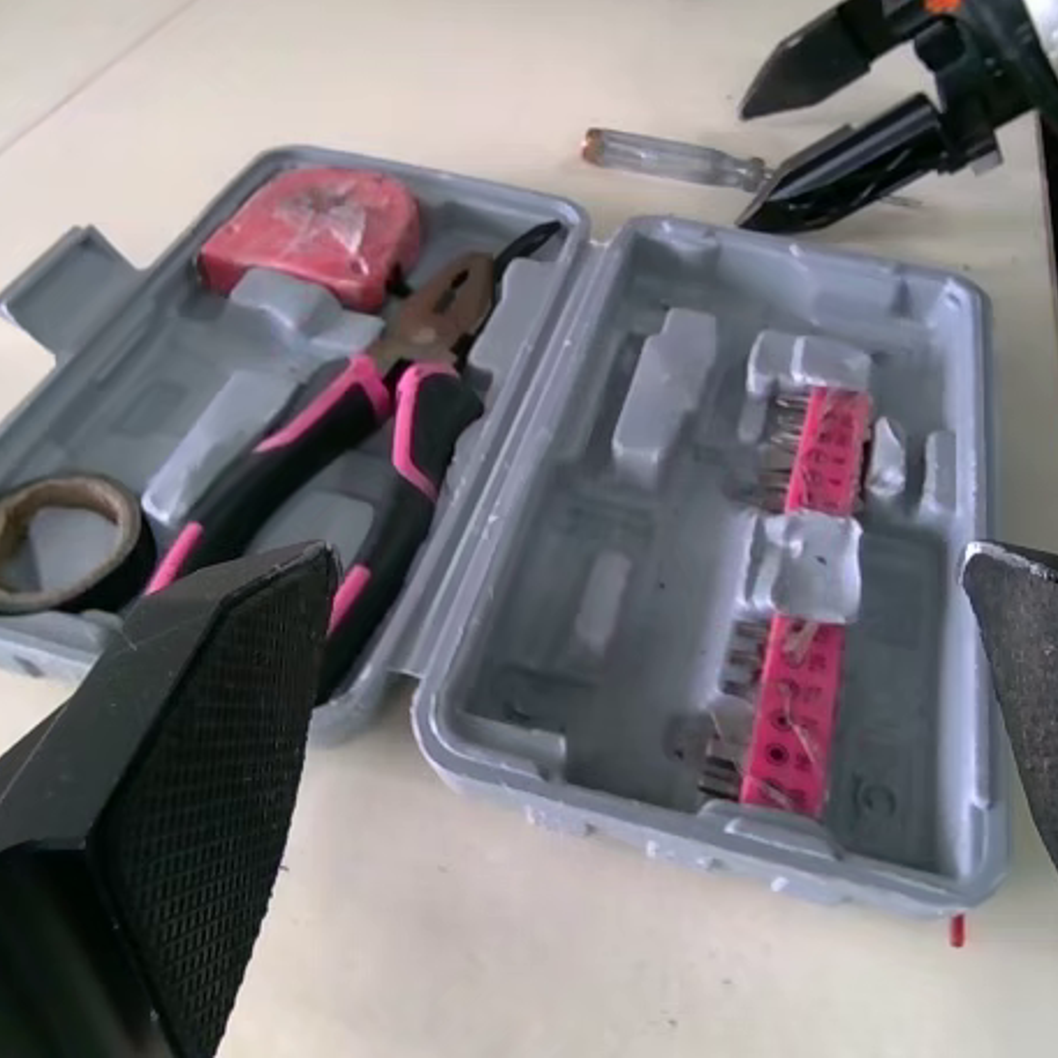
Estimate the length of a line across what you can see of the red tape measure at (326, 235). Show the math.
Real size ≈ 6.1 cm
Edge pixels: (228, 221), (418, 248)
Size in pixels = √((418 − 228)² + (248 − 221)²) = 192 px
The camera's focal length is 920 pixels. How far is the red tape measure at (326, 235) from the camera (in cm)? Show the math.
Depth = focal length × real size ÷ size in pixels = 920 × 6.1 ÷ 192 = 29.2 cm
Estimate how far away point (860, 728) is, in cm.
20.6
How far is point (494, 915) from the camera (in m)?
0.183
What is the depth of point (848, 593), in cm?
21.2
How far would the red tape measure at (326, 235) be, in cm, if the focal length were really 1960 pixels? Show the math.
Depth = focal length × real size ÷ size in pixels = 1960 × 6.1 ÷ 192 = 62.3 cm
